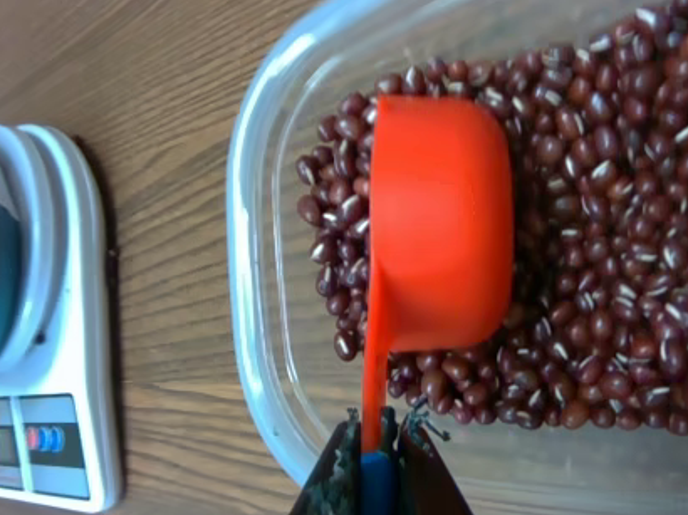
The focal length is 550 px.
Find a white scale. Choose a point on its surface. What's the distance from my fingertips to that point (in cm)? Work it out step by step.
Where the fingertips would meet: pixel (395, 452), depth ~ 9.5 cm
White scale: pixel (37, 400), depth ~ 29.7 cm
Ahead = object depth - fingertip depth = 29.7 - 9.5 = 20.2 cm
Right of the fingertips ~ -19.7 cm
Down from the fingertips ~ 4.6 cm
Total distance = sqrt(ahead**2 + right**2 + down**2) = sqrt(20.2**2 + (-19.7)**2 + 4.6**2) = 28.6 cm
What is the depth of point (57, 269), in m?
0.281
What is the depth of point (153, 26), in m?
0.294
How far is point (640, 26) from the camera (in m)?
0.118
